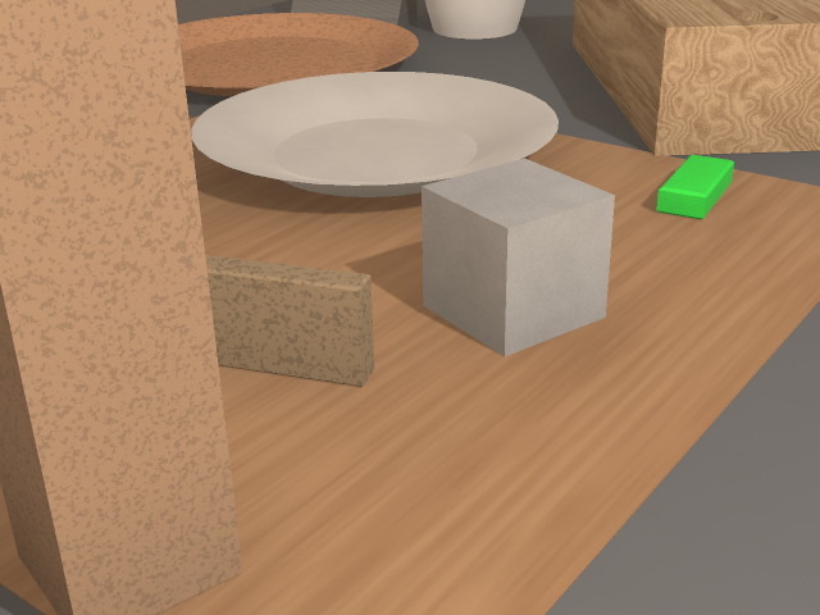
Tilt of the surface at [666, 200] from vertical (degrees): 0°
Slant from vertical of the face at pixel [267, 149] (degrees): 63°
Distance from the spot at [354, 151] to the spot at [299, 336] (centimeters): 19 centimeters
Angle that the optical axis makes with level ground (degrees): 28°
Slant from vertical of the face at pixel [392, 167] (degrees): 90°
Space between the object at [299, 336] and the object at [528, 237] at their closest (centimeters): 4 centimeters
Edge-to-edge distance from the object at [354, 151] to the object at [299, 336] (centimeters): 10 centimeters
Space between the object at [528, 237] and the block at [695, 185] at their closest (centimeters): 8 centimeters
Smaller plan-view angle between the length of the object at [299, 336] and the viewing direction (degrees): 72°
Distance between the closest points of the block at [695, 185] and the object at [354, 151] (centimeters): 5 centimeters
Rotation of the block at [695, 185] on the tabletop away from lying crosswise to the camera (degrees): 61°
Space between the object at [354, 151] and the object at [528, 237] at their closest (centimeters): 5 centimeters
